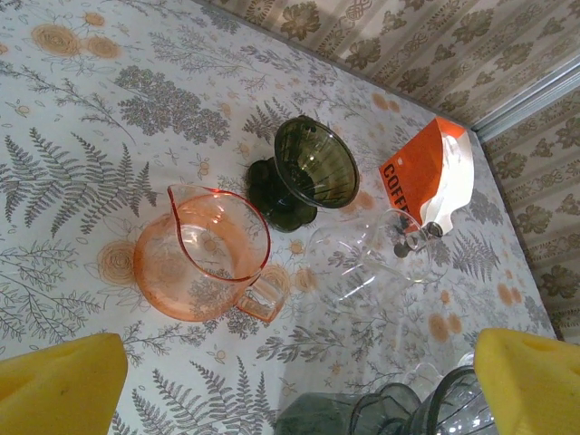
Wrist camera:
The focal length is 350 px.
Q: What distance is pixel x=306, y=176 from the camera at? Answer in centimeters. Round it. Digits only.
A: 42
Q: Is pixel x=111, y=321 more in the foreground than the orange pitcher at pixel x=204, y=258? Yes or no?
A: Yes.
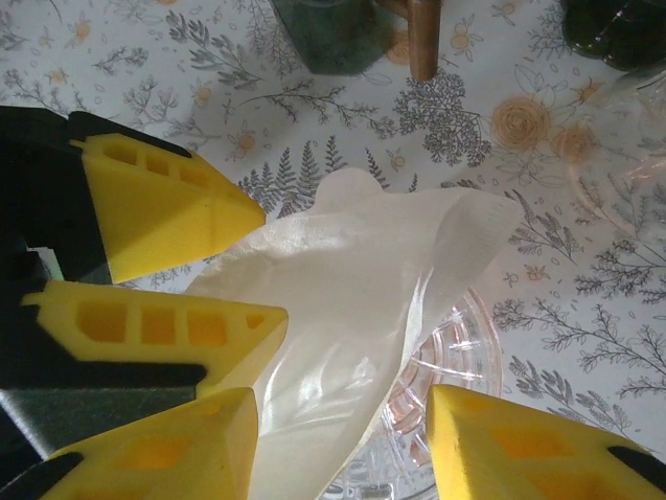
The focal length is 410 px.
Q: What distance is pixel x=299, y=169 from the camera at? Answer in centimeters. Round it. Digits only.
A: 33
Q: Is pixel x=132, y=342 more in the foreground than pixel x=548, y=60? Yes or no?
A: Yes.
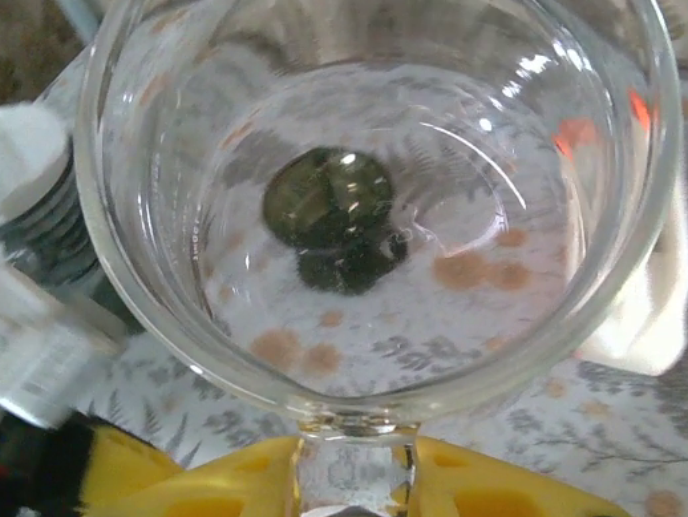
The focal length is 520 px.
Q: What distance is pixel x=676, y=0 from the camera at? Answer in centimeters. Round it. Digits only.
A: 49
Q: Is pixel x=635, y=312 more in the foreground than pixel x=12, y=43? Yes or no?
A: Yes.
